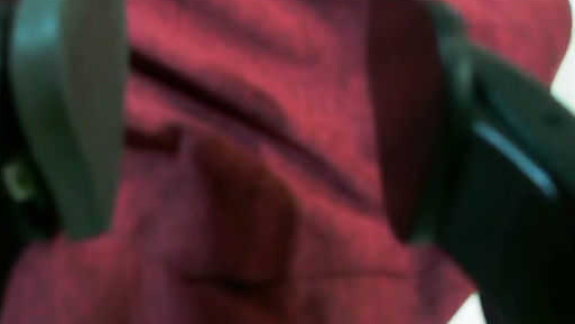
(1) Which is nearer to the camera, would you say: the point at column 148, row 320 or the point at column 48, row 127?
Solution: point at column 48, row 127
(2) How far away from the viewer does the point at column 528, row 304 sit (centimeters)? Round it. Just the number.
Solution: 8
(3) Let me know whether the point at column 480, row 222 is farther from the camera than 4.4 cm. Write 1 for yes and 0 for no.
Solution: 1
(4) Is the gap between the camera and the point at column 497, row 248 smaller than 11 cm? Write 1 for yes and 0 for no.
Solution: 1
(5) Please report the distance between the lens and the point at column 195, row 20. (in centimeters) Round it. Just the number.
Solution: 16
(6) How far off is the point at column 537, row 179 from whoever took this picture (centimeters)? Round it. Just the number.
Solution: 7
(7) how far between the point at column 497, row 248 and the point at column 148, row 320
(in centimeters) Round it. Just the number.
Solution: 8
